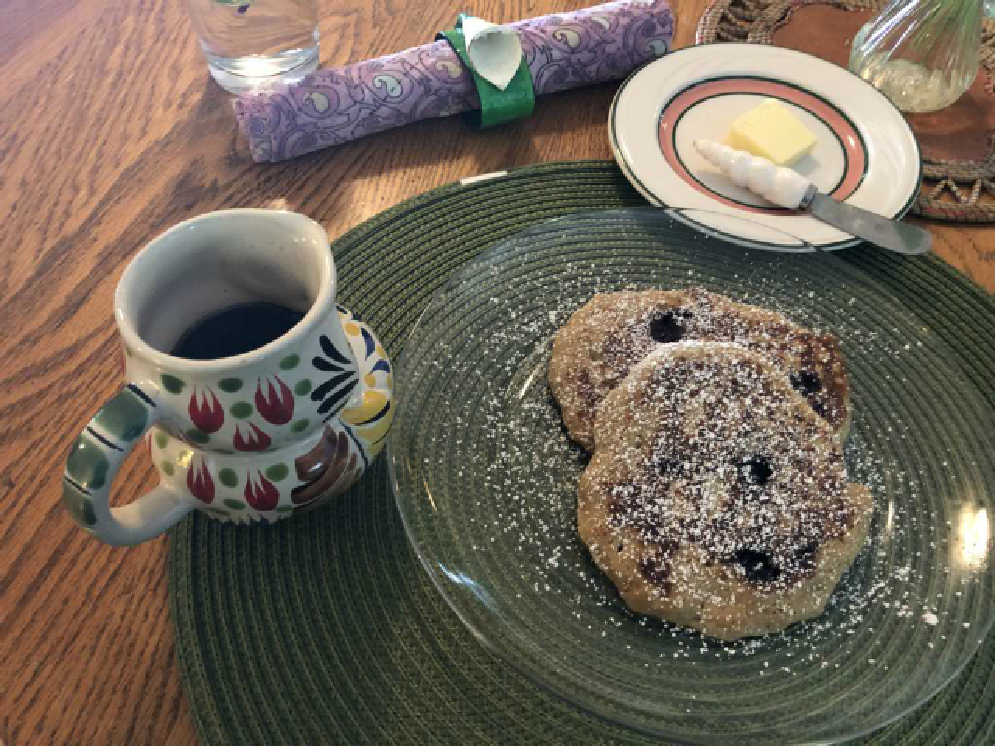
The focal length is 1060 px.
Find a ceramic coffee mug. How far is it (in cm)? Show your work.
Pixel: (237, 400)
Endpoints: (134, 543), (324, 232)
Size in the image = √((324 - 134)² + (543 - 232)²) = 364 px
True size ≈ 13.0 cm
Depth = focal length × true size / size in the image = 1060 × 13.0 / 364 = 37.9 cm
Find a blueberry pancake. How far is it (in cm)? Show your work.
Pixel: (680, 320)
Endpoints: (555, 345), (841, 358)
Size in the image = √((841 - 555)² + (358 - 345)²) = 286 px
True size ≈ 12.2 cm
Depth = focal length × true size / size in the image = 1060 × 12.2 / 286 = 45.2 cm
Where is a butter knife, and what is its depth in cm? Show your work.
Pixel: (810, 199)
Endpoints: (695, 146), (928, 249)
Size in the image = √((928 - 695)² + (249 - 146)²) = 255 px
True size ≈ 12.2 cm
Depth = focal length × true size / size in the image = 1060 × 12.2 / 255 = 50.7 cm
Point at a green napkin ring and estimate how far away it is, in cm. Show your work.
Pixel: (490, 92)
Endpoints: (450, 30), (516, 118)
Size in the image = √((516 - 450)² + (118 - 30)²) = 110 px
True size ≈ 5.8 cm
Depth = focal length × true size / size in the image = 1060 × 5.8 / 110 = 55.9 cm
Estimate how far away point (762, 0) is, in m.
0.627
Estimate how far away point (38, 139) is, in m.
0.555
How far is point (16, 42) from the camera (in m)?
0.601
